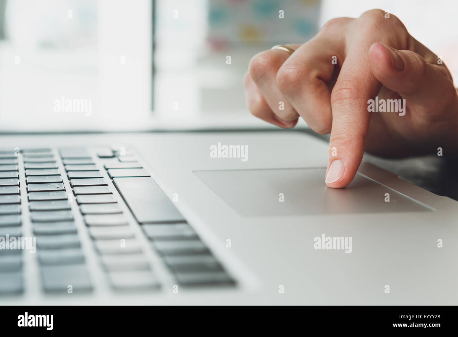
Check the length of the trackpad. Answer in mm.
Looks like 107 mm.
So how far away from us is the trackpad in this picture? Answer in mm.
About 333 mm.
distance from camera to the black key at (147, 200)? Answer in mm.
The camera is 301 mm from the black key at (147, 200).
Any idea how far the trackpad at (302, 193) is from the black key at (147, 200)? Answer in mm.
It's about 74 mm.
